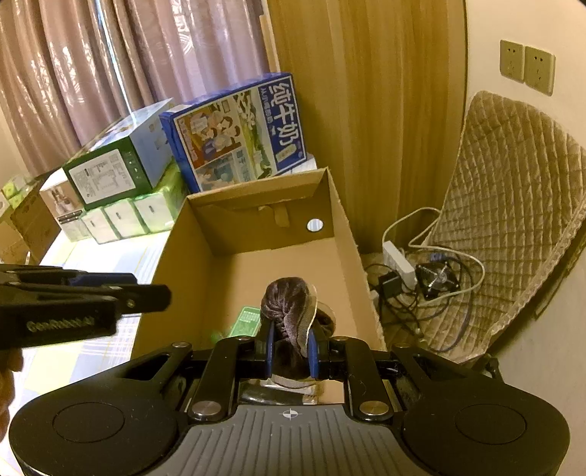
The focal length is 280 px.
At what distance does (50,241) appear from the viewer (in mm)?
1109

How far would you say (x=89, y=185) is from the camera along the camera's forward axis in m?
0.494

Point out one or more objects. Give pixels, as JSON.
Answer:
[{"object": "clear wrapper", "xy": [278, 394]}]

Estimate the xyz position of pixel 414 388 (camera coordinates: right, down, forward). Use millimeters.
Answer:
(32, 38, 62)

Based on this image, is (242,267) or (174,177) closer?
(242,267)

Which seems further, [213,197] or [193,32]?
[193,32]

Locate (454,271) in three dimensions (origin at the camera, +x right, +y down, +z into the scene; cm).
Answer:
(46.1, 9.0, 72.3)

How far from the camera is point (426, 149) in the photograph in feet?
2.465

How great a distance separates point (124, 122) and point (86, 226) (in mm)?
283

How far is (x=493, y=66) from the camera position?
473 millimetres

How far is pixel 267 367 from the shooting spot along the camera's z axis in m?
0.088

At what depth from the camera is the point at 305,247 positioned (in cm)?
47.0

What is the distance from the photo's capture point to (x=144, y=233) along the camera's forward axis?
584mm

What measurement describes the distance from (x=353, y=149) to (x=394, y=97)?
0.604 feet

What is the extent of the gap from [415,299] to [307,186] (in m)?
0.513

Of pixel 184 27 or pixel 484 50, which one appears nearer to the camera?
pixel 484 50

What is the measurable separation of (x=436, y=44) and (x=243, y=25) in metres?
0.989

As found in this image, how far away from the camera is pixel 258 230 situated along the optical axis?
0.453 m
